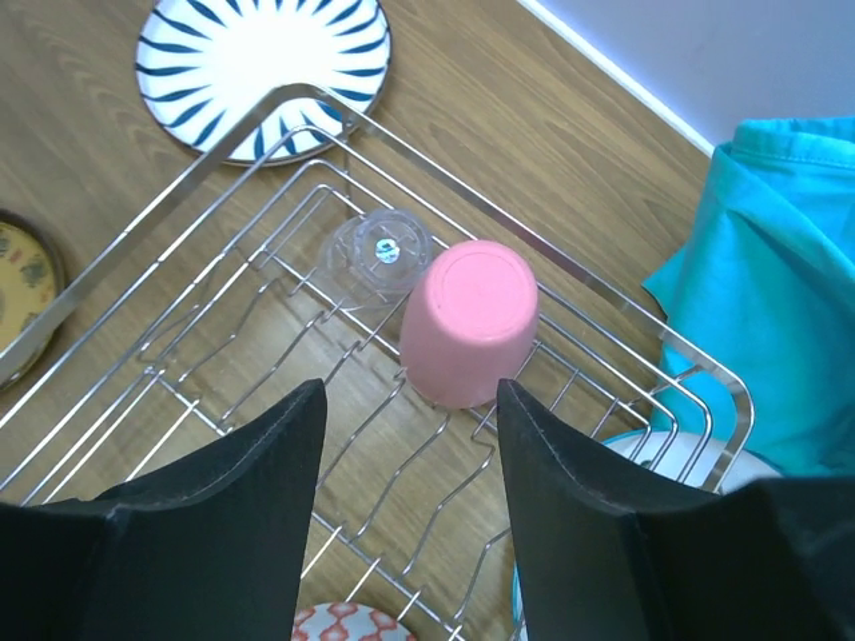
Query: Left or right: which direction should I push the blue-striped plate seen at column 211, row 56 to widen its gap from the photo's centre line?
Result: left
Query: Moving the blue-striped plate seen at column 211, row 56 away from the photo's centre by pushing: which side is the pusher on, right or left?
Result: right
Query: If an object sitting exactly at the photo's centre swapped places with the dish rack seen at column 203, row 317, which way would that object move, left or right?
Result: left
